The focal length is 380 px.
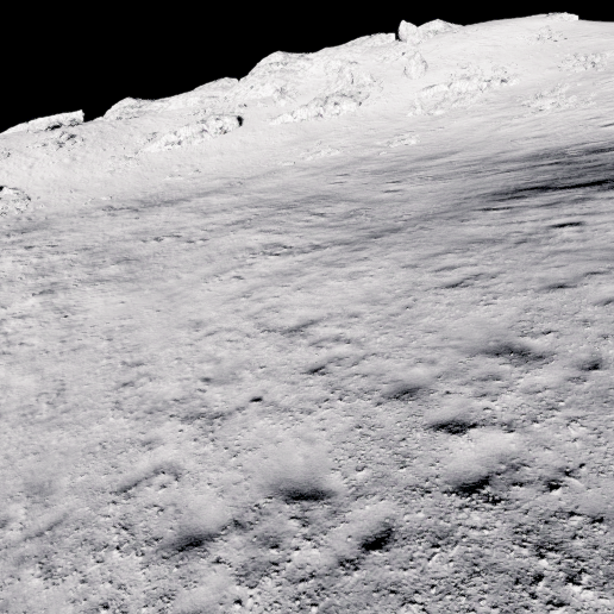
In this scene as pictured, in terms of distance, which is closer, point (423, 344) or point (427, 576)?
point (427, 576)

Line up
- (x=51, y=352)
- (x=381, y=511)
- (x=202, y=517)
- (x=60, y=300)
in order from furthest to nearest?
1. (x=60, y=300)
2. (x=51, y=352)
3. (x=202, y=517)
4. (x=381, y=511)

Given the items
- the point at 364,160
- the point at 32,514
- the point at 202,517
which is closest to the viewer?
the point at 202,517

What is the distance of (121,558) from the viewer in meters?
5.62

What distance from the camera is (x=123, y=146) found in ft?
159

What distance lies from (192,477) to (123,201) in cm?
3703

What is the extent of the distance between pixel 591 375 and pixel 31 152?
6044 cm

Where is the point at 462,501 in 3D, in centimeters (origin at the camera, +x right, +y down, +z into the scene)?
(188, 235, 455)

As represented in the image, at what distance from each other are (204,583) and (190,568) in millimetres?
362

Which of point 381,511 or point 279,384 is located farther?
point 279,384

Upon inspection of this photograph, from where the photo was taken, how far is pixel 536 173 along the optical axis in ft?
60.7

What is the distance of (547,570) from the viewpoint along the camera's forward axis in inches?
142

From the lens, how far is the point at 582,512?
13.1 feet

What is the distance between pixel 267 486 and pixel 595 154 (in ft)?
79.0

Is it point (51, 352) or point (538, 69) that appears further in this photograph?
point (538, 69)

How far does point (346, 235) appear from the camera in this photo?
52.9ft

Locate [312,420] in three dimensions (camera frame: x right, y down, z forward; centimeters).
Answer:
(10, 205, 681)

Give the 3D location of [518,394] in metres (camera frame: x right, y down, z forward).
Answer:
(3.22, 1.34, 5.75)

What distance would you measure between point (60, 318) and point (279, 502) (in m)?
15.1

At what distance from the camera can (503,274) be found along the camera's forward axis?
362 inches

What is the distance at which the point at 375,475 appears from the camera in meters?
5.32

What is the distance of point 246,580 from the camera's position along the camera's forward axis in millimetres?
4633

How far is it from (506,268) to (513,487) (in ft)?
20.8
